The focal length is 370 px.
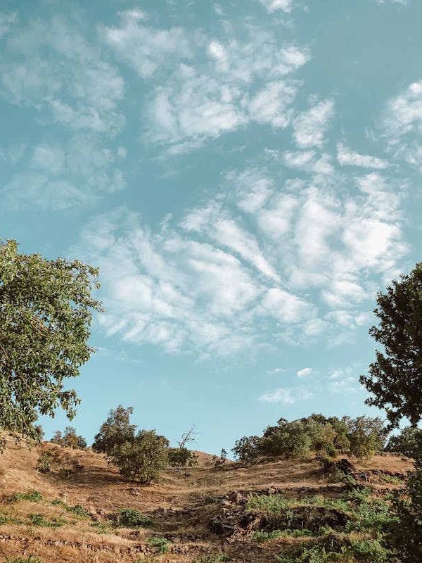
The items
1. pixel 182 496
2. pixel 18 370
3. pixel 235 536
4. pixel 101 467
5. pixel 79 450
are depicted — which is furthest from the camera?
pixel 79 450

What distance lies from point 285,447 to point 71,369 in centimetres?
4915

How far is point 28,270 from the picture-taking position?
40.8ft

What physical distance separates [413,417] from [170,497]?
31023 mm

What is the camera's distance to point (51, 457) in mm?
46908

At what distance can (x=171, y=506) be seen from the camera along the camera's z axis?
35290 mm

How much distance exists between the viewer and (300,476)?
133ft

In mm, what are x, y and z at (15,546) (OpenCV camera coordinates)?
(-9695, 13150, 17982)

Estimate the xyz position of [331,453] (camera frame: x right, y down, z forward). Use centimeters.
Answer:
(1576, 2256, 4733)

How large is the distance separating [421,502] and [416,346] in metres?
8.59

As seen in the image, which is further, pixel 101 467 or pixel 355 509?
pixel 101 467

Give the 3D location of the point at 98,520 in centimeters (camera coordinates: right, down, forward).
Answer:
(-858, 1833, 2778)

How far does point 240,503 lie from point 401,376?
70.4 feet

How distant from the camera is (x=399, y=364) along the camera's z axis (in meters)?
18.0

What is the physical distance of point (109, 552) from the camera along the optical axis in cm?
2083

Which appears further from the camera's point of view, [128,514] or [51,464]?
[51,464]

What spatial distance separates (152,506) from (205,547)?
1316 centimetres

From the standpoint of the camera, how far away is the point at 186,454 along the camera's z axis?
64.7m

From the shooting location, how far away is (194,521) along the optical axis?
30.0 m

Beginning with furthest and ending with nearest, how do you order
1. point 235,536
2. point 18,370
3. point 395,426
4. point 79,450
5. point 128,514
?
point 79,450, point 128,514, point 235,536, point 395,426, point 18,370

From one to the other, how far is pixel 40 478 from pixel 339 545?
1200 inches

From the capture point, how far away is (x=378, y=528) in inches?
918

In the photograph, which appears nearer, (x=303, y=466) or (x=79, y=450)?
(x=303, y=466)
